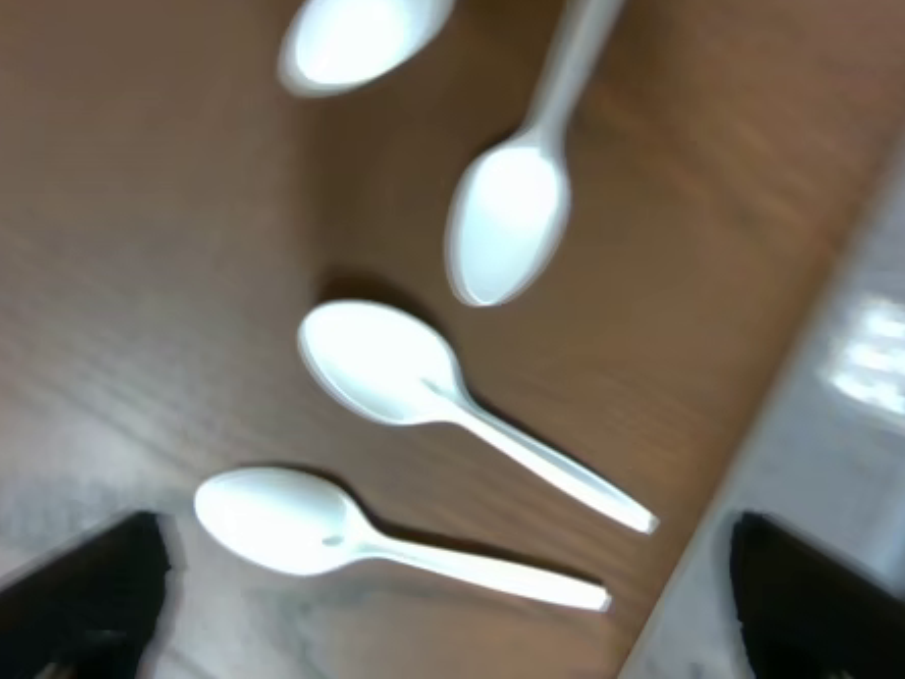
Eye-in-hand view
Relative to the gripper, the white plastic spoon near <380, 359> is on the left.
Along the gripper's pointing direction, the white plastic spoon near <380, 359> lies ahead of the fingertips by 13.4 cm.
